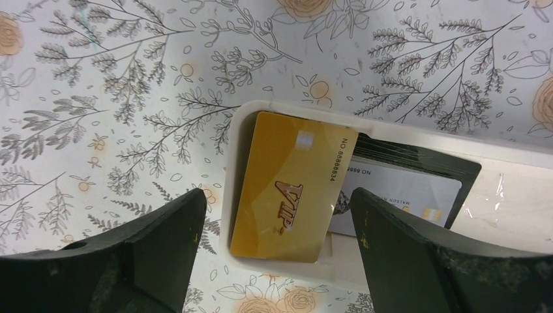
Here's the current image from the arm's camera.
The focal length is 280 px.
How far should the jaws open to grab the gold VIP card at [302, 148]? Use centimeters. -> 5 cm
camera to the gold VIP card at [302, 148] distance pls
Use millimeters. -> 145 mm
